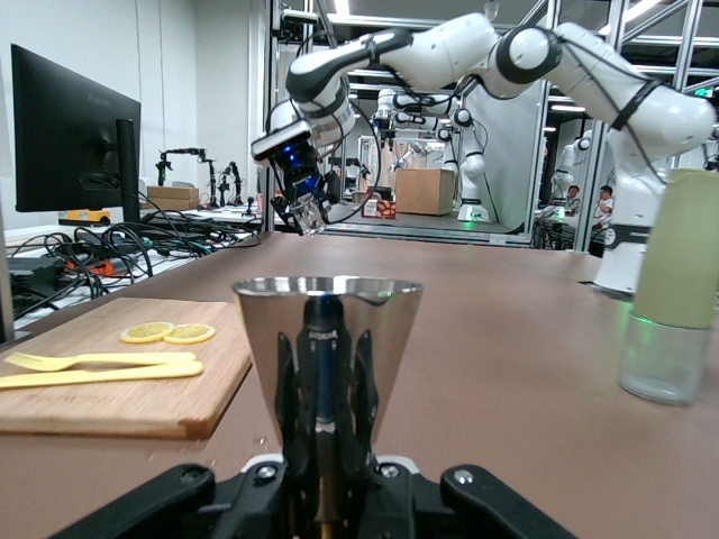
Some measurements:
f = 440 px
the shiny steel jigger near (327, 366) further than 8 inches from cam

No.

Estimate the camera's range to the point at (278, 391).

Maybe 3.7 inches.

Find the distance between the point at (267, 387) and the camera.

Approximately 3.9 inches.

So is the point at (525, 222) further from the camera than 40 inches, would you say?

Yes.

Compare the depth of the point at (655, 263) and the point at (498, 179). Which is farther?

The point at (498, 179) is farther.

